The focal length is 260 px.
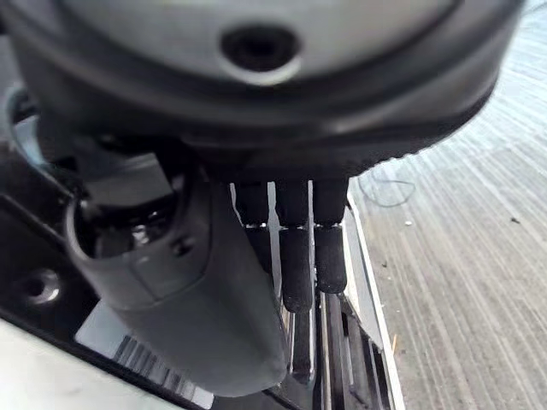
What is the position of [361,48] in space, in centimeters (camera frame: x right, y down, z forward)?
(1.5, -2.8, 4.3)

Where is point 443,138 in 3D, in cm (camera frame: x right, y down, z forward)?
(4.1, -1.8, 6.2)

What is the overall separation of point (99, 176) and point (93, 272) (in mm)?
19

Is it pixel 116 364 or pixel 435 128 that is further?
pixel 116 364

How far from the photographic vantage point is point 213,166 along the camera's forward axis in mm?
61

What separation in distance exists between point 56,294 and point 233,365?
0.054 m

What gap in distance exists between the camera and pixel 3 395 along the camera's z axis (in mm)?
67

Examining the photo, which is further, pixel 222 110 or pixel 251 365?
pixel 251 365

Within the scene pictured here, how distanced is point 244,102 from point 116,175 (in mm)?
28

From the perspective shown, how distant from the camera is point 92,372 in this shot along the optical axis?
0.079 meters

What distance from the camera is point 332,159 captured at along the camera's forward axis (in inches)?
2.50

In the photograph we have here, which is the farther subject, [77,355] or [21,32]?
[77,355]

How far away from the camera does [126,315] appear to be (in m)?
0.058

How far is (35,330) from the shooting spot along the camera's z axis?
6.9 cm

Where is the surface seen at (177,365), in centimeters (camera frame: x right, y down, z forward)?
(-2.6, 4.0, 7.0)

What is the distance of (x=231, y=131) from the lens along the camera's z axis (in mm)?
51

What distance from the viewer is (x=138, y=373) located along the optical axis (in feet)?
0.294

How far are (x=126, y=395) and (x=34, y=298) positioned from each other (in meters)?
0.043

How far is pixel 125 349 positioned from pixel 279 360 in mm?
53

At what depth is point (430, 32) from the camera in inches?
1.70

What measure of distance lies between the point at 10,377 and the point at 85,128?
7.3 centimetres
